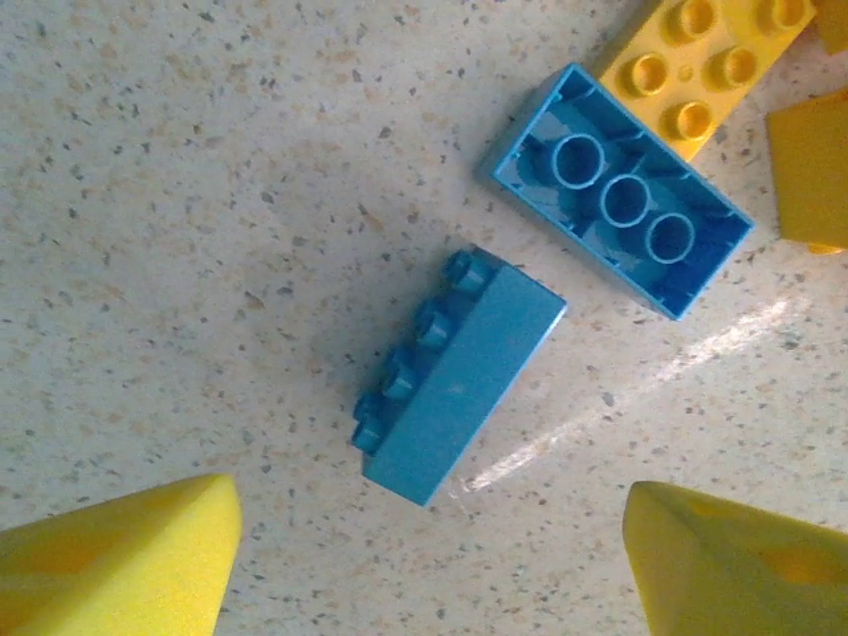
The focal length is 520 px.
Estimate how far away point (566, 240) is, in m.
0.134
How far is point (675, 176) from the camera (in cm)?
12.8
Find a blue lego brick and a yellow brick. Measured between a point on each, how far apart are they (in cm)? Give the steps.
Blue lego brick: pixel (578, 159), depth ≈ 13.1 cm
Yellow brick: pixel (687, 58), depth ≈ 12.2 cm
Offset in the image plane ≈ 3.2 cm
Depth offset = 13.1 − 12.2 = 0.9 cm
Straight-line distance = √(offset in the image plane² + depth offset²) = √(3.2² + 0.9²) = 3.3 cm
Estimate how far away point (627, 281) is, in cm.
13.1
